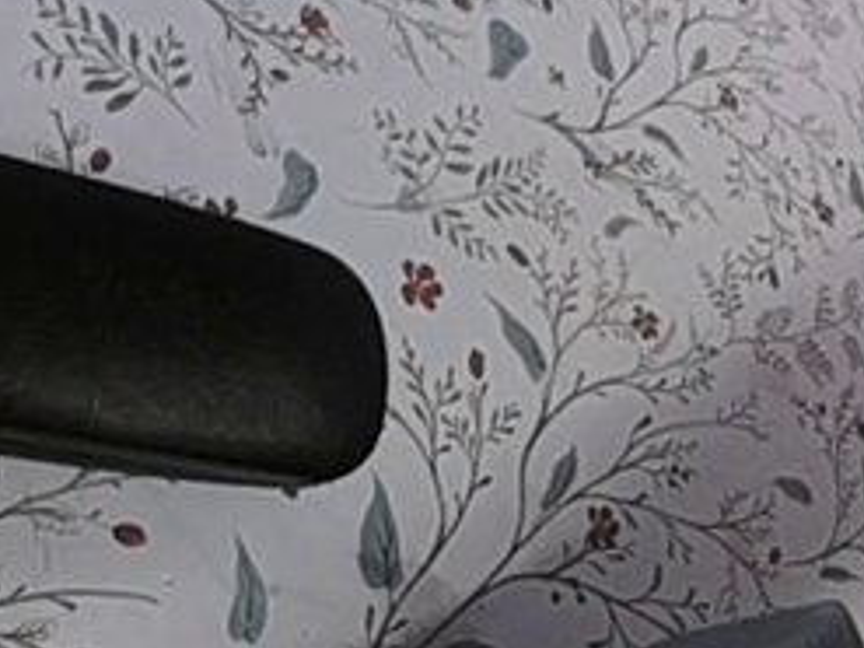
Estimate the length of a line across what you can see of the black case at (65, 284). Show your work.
Actual span ≈ 6.1 cm
Opposite edges: (31, 458), (87, 179)
Span in pixels = √((87 − 31)² + (458 − 179)²) = 285 px
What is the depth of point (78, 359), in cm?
23.8
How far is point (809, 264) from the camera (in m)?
0.53
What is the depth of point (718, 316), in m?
0.46
